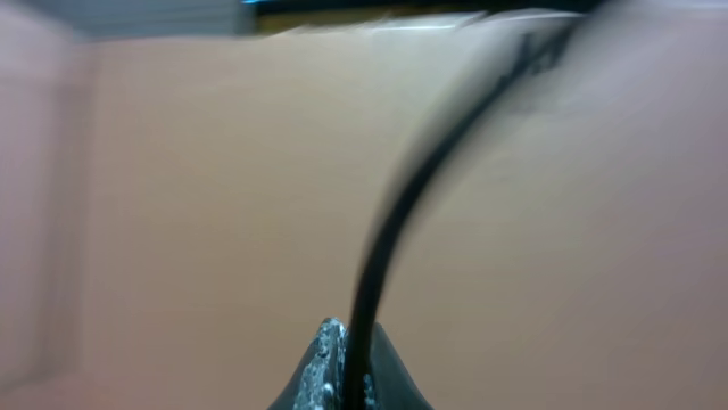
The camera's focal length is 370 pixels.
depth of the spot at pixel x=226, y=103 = 69.0 cm
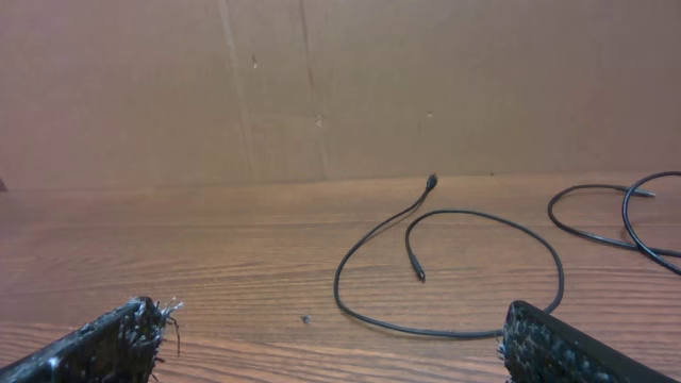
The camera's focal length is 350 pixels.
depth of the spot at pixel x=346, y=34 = 55.0 cm
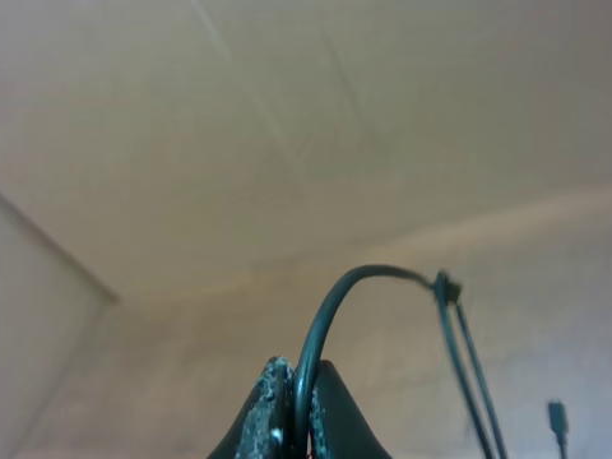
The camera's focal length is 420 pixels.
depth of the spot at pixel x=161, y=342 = 89.5 cm
